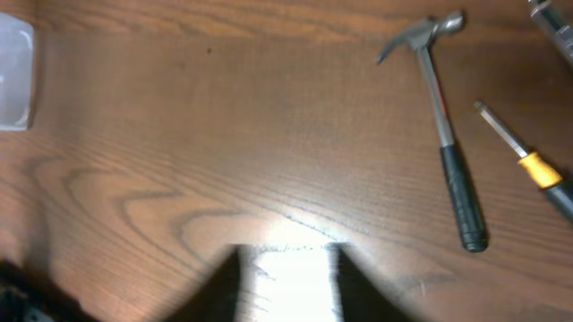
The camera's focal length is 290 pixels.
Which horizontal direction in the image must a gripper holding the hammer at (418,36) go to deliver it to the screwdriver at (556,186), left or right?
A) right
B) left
A
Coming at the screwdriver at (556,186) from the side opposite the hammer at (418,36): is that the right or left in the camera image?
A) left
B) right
B
